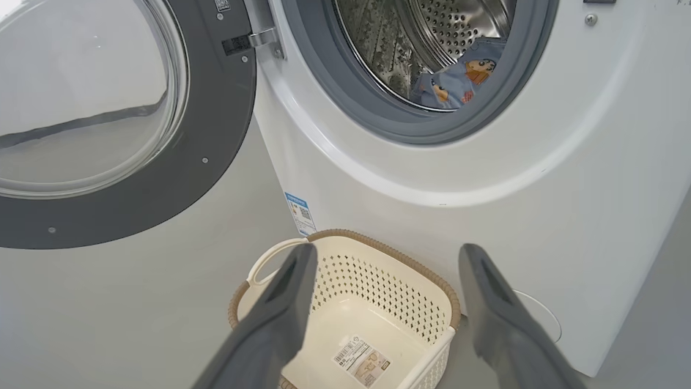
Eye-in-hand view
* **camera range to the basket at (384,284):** 537 millimeters
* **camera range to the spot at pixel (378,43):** 525 millimeters
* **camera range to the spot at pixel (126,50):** 387 millimeters
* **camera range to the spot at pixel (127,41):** 382 millimeters
